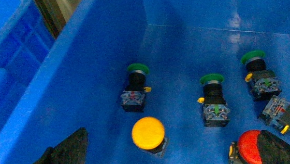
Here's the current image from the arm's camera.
Which way, and how far, should the hand shift sideways to be centered on the round yellow-capped push-button switch at (147, 134) in centimetres?
=> 1.3 to the left
